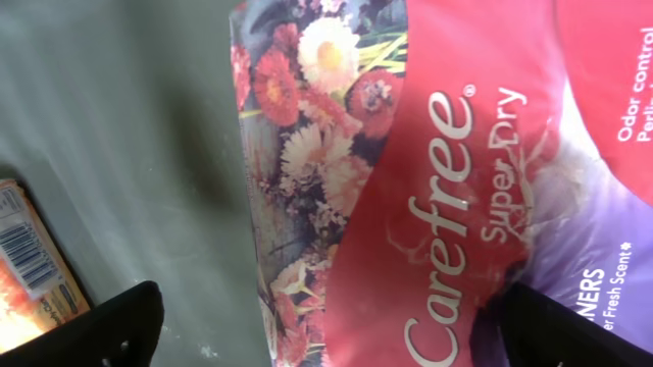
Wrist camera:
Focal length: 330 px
**Question:** Would the red floral pack @ <400, 92> have to shift left in the image to move horizontally toward the packet @ <42, 299>?
Options: no | yes
**Answer:** yes

**Question:** If someone who confuses left with right were asked to point at the object on the right here, which would they point at, the red floral pack @ <400, 92> or the packet @ <42, 299>?
Options: the packet | the red floral pack
**Answer:** the packet

**Question:** Flicking between left and right images of a stereo camera here, which would appear to jump less: the packet @ <42, 299> or the red floral pack @ <400, 92>?
Options: the packet | the red floral pack
**Answer:** the packet

